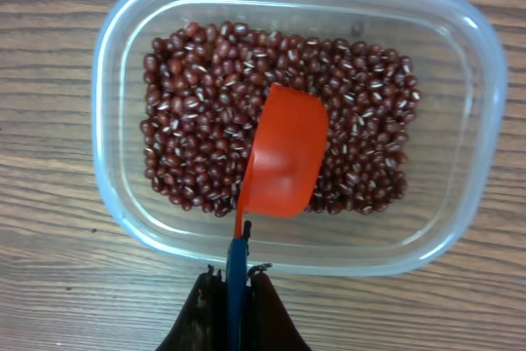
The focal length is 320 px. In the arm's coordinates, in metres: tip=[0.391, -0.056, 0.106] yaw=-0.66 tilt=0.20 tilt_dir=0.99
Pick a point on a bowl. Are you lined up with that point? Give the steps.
Bowl: at (347, 244)
Going straight down, the gripper lands at: (247, 188)
Gap right in the picture ≈ 0.066 m
Gap up in the picture ≈ -0.038 m
Picture right, in the arm's axes = (cos(yaw), sin(yaw)) = (cos(-0.66), sin(-0.66)) = (0.790, -0.613)
Picture up, in the arm's axes = (-sin(yaw), cos(yaw)) = (0.613, 0.790)
Move = gap right · picture right + gap up · picture up = 0.066 · (0.790, -0.613) + (-0.038) · (0.613, 0.790) = (0.029, -0.070) m
Target = tip + move = (0.391, -0.056) + (0.029, -0.070) = (0.420, -0.126) m
Length of the move = √(0.029² + (-0.070)²) = 0.076 m
Lined up (within 0.02 m)? 0.076 ≥ 0.02, so no
